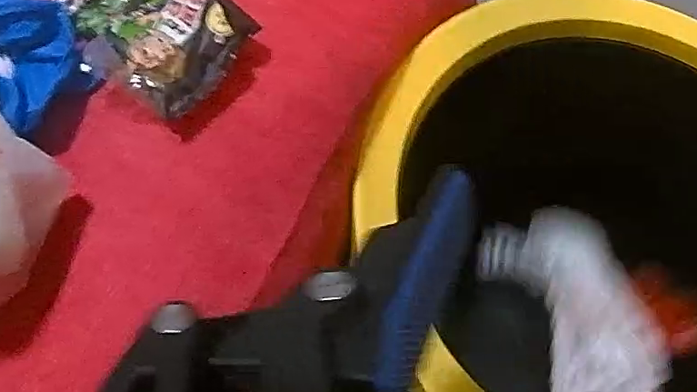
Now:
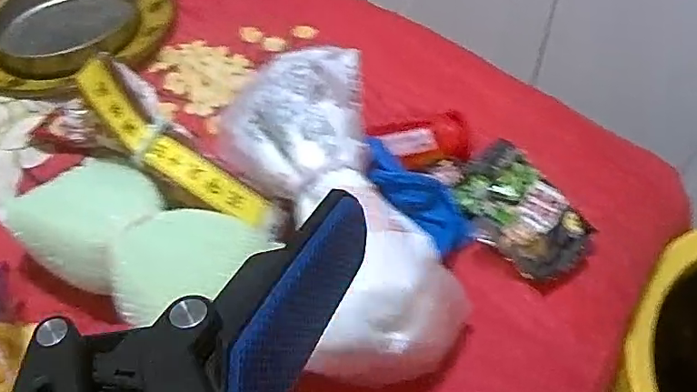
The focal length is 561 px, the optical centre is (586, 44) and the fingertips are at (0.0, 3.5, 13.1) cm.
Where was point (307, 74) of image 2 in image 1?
out of view
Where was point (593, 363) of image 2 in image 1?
[266, 235]
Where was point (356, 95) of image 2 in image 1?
out of view
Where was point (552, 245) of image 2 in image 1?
[193, 59]
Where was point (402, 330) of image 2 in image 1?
out of view
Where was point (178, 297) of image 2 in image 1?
out of view
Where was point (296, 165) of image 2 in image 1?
out of view
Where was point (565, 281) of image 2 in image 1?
[215, 112]
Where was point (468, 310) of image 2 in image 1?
[67, 181]
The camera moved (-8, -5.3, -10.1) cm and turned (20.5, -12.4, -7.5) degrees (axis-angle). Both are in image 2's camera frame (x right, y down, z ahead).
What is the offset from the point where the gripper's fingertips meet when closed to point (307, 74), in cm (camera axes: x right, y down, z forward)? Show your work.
Same point in image 1: out of view, so can't triangulate
Depth by eye: about 23.3 cm
Right of the camera: about -12.7 cm
Down from the camera: about 1.3 cm
Offset = (right, down, depth) - fingertips = (-12.7, 1.3, 23.3) - (0.0, 3.5, 13.1) = (-12.7, -2.2, 10.2) cm
Between the fingers? no
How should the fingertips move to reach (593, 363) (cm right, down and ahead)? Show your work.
Same point in image 1: (266, 235)
Lens distortion: too large to triangulate
Depth by eye: about 23.3 cm
Right of the camera: about 0.3 cm
Down from the camera: about 15.0 cm
Offset = (right, down, depth) - fingertips = (0.3, 15.0, 23.3) - (0.0, 3.5, 13.1) = (0.3, 11.5, 10.2) cm
Between the fingers? no
